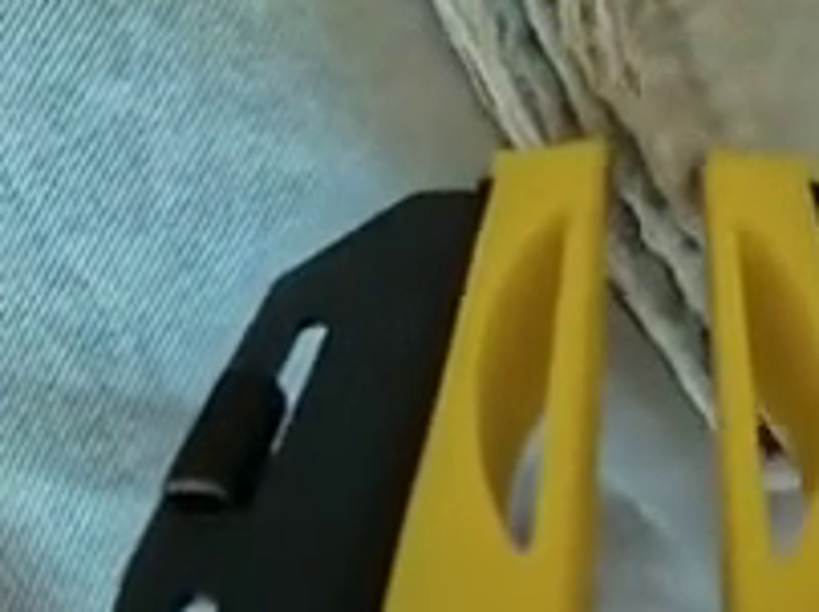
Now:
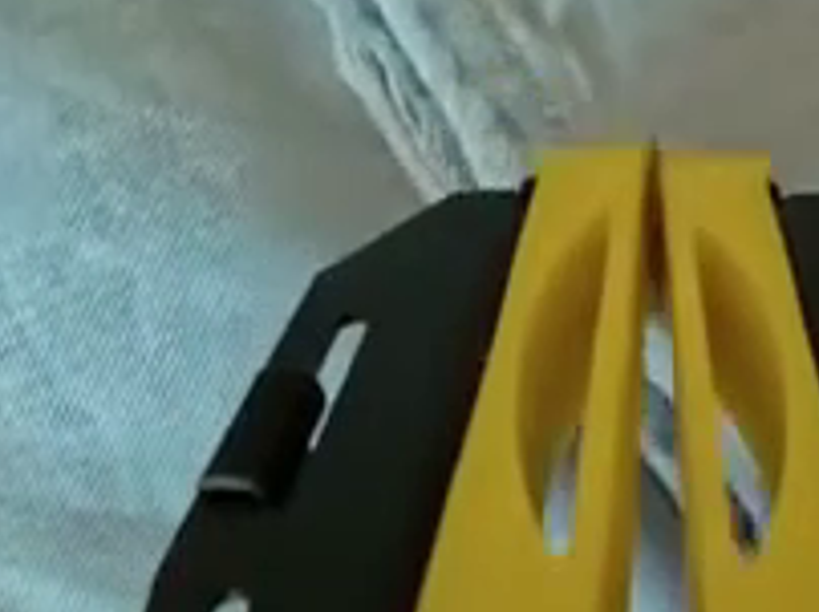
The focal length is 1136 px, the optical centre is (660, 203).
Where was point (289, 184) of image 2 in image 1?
[324, 28]
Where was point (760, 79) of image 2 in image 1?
out of view
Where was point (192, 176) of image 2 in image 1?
[218, 7]
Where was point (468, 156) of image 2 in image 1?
out of view
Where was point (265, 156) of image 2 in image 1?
out of view
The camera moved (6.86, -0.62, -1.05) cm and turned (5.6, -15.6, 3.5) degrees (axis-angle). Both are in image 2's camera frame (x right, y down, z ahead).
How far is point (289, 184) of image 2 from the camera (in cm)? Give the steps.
Same point in image 1: (324, 28)
Lens distortion: too large to triangulate
Depth ~ 22.3 cm
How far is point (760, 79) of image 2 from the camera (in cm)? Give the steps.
Same point in image 1: out of view, so can't triangulate
Depth ~ 27.0 cm
